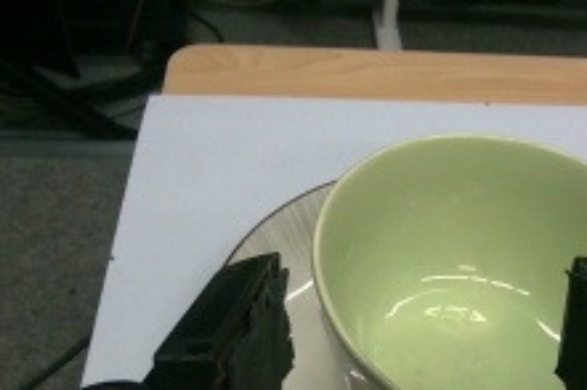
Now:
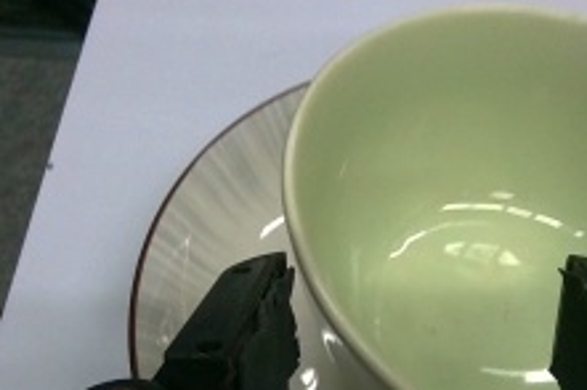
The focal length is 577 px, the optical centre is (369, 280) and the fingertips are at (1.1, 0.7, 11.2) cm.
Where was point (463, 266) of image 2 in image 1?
[441, 324]
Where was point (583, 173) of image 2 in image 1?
[526, 249]
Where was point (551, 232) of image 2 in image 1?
[505, 293]
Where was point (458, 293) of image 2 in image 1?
[438, 344]
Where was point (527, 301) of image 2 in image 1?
[493, 347]
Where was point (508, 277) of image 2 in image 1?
[477, 330]
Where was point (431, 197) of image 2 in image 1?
[415, 271]
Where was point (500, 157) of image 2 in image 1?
[467, 239]
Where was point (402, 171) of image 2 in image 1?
[395, 251]
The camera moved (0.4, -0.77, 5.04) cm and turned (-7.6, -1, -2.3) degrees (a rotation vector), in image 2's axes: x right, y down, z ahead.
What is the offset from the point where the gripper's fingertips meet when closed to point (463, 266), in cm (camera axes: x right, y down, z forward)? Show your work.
Same point in image 1: (441, 324)
Lens distortion: small
Corrected for the turn = (441, 324) rotated by (7.6, 1, 2.3) degrees = (451, 250)
Shift in y = 250 - 266 = -16 px
Pixels from centre = 250 - 280 = -30 px
Depth = (focal length * move down - pixels from centre * move ahead) / shift = (577 * (-0.77) - (-30) * 5.04) / (-16) = (-444.29 - (-151.2)) / (-16) = -293.09 / (-16) = 18.3 cm
Right of the camera = (x - centre x) * depth / focal length = (463 - 369) * 18.3 / 577 = 3.0 cm
Down from the camera = (y - centre y) * depth / focal length = (266 - 280) * 18.3 / 577 = -0.4 cm
Offset = (right, down, depth) - fingertips = (3.0, -0.4, 18.3) - (1.1, 0.7, 11.2) = (1.9, -1.1, 7.1) cm
Would closing now pinch that exact spot? no
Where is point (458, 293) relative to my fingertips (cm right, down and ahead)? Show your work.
Same point in image 1: (438, 344)
Lens distortion: small
Corrected for the turn = (438, 344) rotated by (7.6, 1, 2.3) degrees = (447, 270)
Shift in y = 270 - 293 = -23 px
Pixels from centre = 270 - 280 = -10 px
Depth = (focal length * move down - pixels from centre * move ahead) / shift = (577 * (-0.77) - (-10) * 5.04) / (-23) = (-444.29 - (-50.4)) / (-23) = -393.89 / (-23) = 17.1 cm
Right of the camera = (x - centre x) * depth / focal length = (458 - 369) * 17.1 / 577 = 2.6 cm
Down from the camera = (y - centre y) * depth / focal length = (293 - 280) * 17.1 / 577 = 0.4 cm
Offset = (right, down, depth) - fingertips = (2.6, 0.4, 17.1) - (1.1, 0.7, 11.2) = (1.5, -0.3, 5.9) cm
Would closing now pinch that exact spot? no
